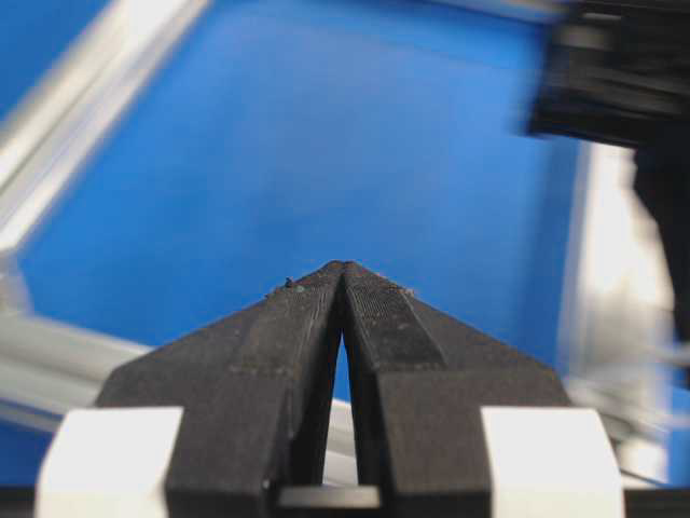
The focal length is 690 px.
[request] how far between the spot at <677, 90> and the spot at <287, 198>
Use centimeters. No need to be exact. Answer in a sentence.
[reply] That's roughly 18cm.
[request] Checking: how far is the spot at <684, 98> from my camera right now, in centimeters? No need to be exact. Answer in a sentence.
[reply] The depth is 18cm.
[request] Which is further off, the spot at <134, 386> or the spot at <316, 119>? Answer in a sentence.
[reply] The spot at <316, 119> is further.
